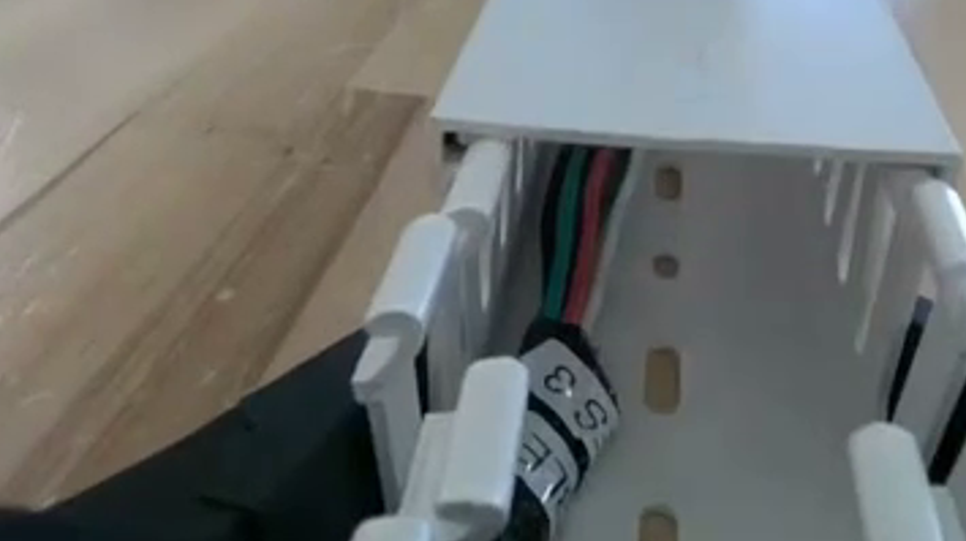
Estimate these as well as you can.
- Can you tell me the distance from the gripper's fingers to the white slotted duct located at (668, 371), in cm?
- 1.7 centimeters
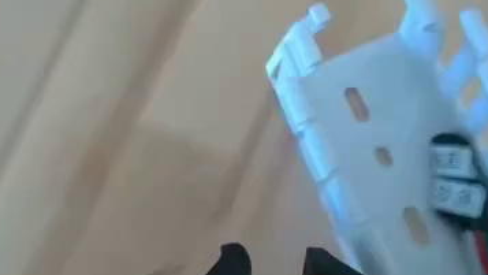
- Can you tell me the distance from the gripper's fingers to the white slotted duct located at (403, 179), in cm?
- 4.9 centimeters
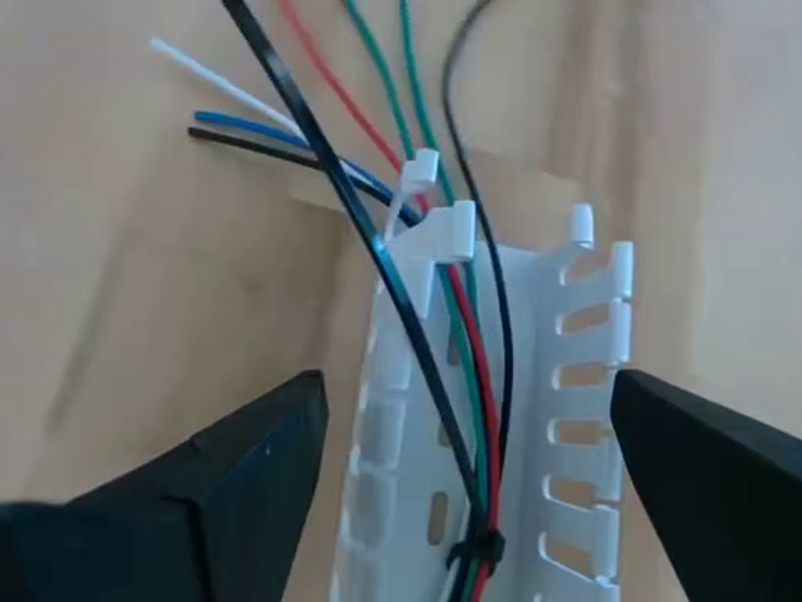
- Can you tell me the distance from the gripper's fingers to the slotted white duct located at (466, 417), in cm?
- 3.0 centimeters
